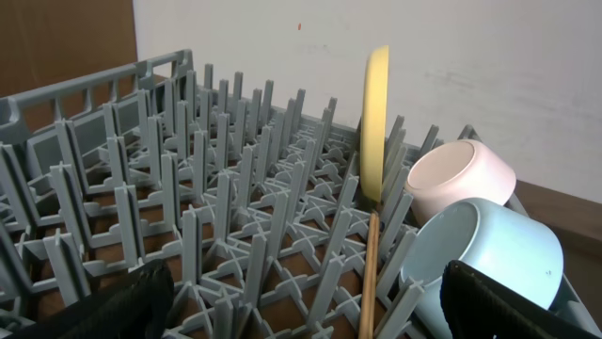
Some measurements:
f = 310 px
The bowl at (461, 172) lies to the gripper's right.
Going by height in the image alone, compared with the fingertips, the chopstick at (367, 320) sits lower.
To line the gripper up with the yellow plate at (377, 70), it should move 7.0 cm right and 3.0 cm up.
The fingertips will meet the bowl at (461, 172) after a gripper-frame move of 16.0 cm right, 6.5 cm down and 20.5 cm forward.
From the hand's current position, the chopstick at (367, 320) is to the right.
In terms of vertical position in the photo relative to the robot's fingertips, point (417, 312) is further down.
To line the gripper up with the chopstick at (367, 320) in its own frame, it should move 5.1 cm right and 14.0 cm down.
